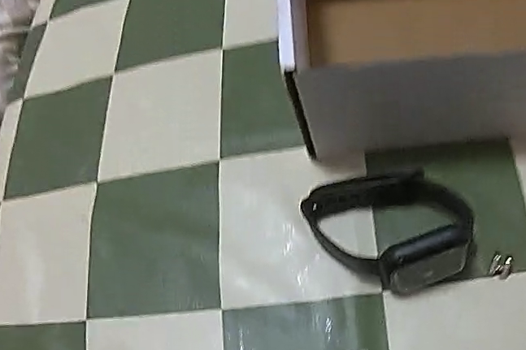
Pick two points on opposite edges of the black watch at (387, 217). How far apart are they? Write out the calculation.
Physical size ≈ 5.3 cm
Edges: (382, 174), (396, 292)
Apparent size = √((396 − 382)² + (292 − 174)²) = 119 px
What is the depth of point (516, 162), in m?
0.234
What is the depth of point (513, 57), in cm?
18.2
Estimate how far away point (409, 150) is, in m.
0.244
